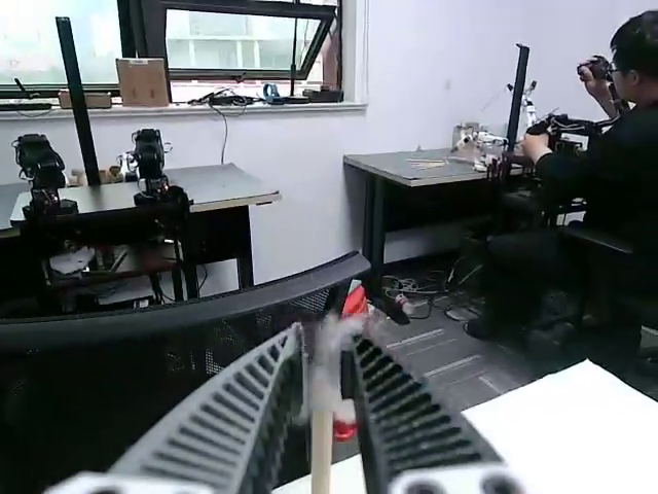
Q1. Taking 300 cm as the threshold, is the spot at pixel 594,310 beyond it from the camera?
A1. no

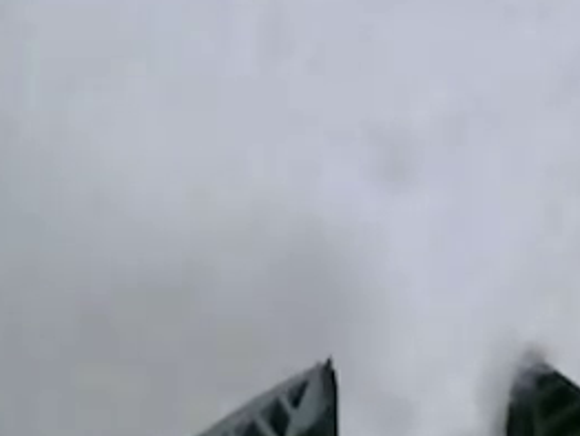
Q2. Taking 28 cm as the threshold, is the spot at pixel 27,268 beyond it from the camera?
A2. no

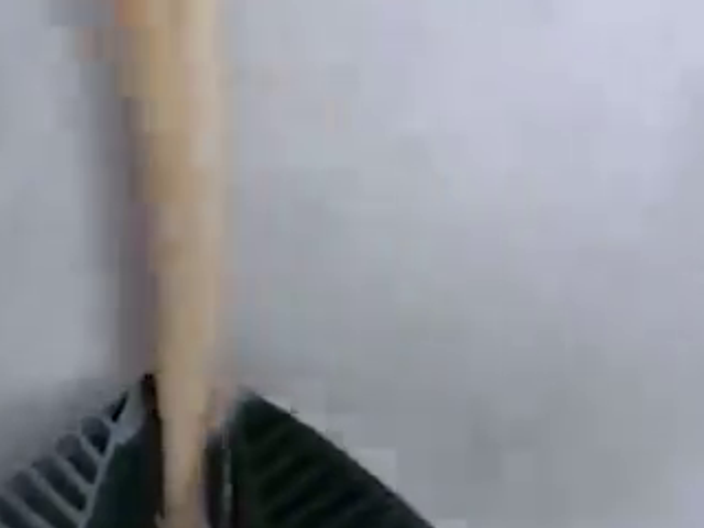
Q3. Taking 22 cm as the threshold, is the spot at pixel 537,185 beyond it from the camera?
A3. no

